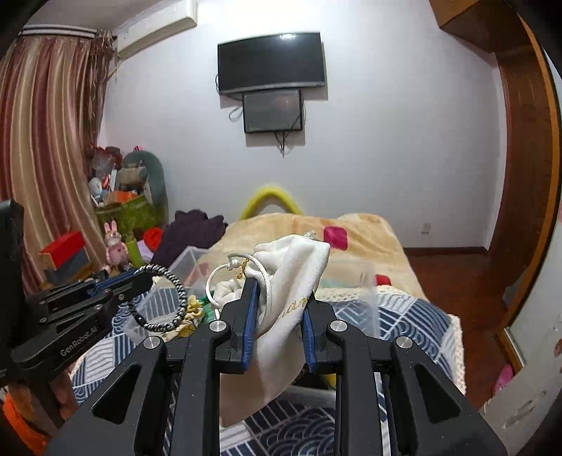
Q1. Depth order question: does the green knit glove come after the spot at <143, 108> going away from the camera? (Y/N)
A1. not in view

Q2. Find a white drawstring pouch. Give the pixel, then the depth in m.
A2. <291, 281>, 0.1 m

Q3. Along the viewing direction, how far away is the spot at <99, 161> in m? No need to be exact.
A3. around 1.4 m

